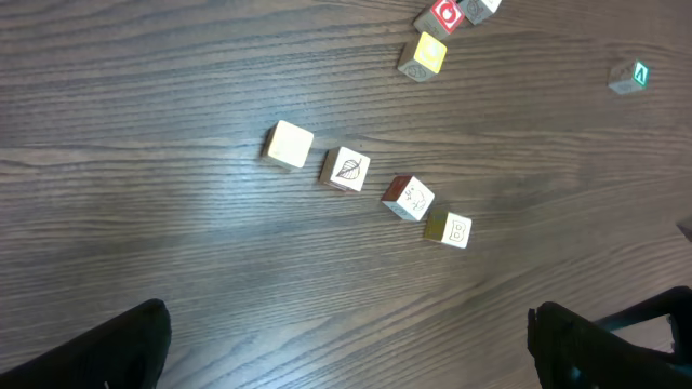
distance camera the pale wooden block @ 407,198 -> Roughly 0.315 m.
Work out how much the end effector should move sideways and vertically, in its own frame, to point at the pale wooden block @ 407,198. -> Right 0.053 m, down 0.069 m.
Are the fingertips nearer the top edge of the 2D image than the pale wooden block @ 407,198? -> No.
